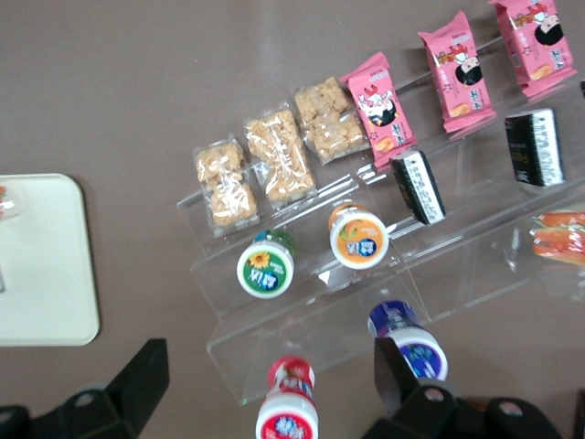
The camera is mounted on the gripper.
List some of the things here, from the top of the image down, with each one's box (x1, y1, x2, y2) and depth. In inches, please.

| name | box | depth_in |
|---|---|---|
| pink snack packet | [489, 0, 577, 98] | 15.4 |
| pink snack packet | [419, 11, 495, 133] | 15.6 |
| pink snack packet | [340, 52, 417, 170] | 16.0 |
| wrapped peanut snack bar | [294, 77, 369, 165] | 17.3 |
| wrapped peanut snack bar | [245, 104, 316, 209] | 17.6 |
| wrapped peanut snack bar | [193, 136, 259, 237] | 17.9 |
| white plastic tray | [0, 174, 100, 346] | 21.5 |
| orange and white bottle | [329, 202, 389, 270] | 13.1 |
| orange food package | [531, 212, 585, 266] | 12.6 |
| red and white bottle | [256, 357, 318, 439] | 11.7 |

